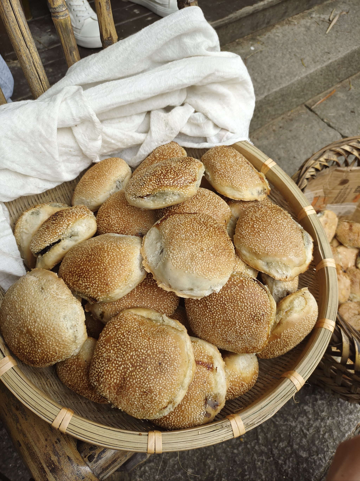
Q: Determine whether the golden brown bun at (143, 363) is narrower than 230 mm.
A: Yes.
